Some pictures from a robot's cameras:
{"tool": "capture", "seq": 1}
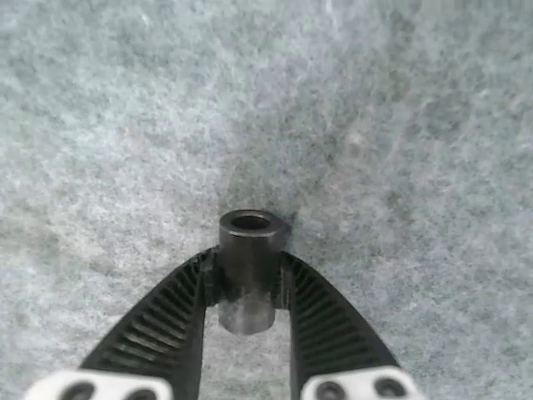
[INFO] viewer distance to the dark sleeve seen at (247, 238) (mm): 102
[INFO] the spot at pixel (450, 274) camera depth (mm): 127
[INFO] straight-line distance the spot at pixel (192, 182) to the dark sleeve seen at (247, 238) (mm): 28
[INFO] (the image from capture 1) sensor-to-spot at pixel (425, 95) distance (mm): 106
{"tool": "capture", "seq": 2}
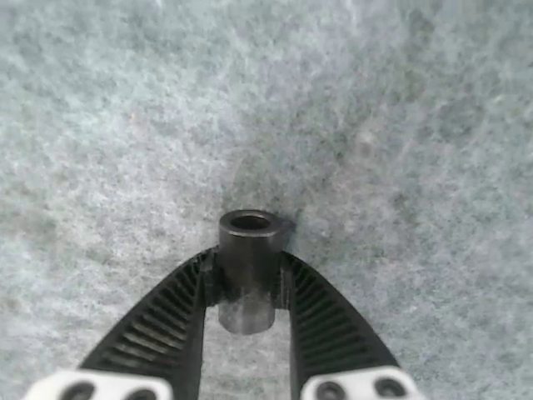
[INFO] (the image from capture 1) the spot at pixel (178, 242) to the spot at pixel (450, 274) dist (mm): 92
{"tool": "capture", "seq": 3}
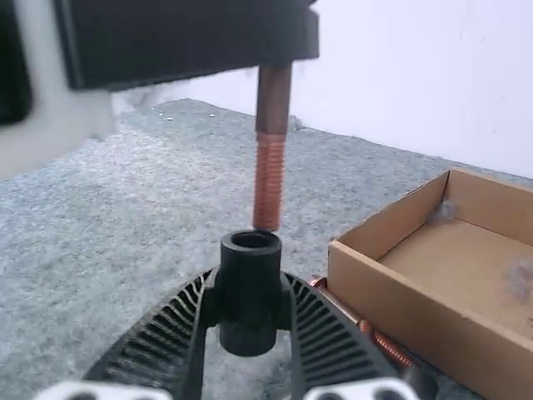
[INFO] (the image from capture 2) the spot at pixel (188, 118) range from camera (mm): 108
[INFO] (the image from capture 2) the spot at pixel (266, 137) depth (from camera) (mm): 110
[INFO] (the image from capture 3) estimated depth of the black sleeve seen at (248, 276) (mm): 109
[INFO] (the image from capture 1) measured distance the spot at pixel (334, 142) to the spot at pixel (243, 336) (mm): 76
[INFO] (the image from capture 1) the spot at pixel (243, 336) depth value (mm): 136
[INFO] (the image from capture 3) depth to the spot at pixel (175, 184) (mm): 374
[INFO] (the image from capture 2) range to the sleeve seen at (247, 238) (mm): 101
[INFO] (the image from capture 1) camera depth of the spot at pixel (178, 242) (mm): 124
